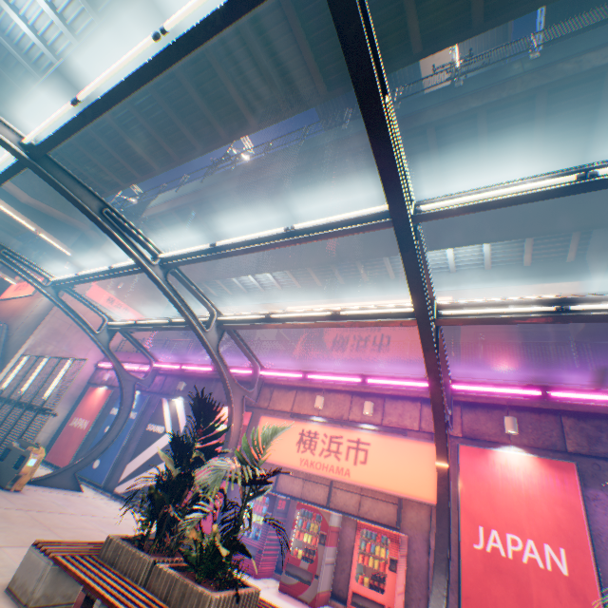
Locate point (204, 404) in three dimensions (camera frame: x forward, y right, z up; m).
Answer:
(6.48, -2.12, -2.14)

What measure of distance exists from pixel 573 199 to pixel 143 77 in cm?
1429

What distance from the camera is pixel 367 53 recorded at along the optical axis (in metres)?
3.51

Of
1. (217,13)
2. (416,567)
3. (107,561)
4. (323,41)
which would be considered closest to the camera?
(217,13)

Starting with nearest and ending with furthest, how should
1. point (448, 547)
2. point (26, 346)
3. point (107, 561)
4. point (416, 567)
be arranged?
point (107, 561)
point (448, 547)
point (416, 567)
point (26, 346)

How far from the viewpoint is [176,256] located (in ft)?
29.1

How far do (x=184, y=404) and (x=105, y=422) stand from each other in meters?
5.70

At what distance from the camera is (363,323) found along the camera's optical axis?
807 centimetres

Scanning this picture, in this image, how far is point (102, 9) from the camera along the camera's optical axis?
1138 cm

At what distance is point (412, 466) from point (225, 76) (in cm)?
1556

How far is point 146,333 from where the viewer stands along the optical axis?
23859 millimetres

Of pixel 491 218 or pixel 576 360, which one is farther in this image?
pixel 491 218

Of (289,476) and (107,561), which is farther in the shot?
(289,476)

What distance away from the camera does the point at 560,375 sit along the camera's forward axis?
8.84m

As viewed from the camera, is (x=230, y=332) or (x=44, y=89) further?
(x=44, y=89)

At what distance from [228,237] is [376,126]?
18.1 meters

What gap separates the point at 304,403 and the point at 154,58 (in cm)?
1092

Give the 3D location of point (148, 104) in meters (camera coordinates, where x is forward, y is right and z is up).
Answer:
(14.27, -7.29, 9.39)

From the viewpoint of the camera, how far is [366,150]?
45.2 ft

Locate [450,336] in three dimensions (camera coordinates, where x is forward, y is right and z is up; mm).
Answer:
(32250, 15571, -3477)

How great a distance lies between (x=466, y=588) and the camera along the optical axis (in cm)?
718

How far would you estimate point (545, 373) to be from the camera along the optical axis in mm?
9031

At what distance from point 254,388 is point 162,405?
21.0 feet
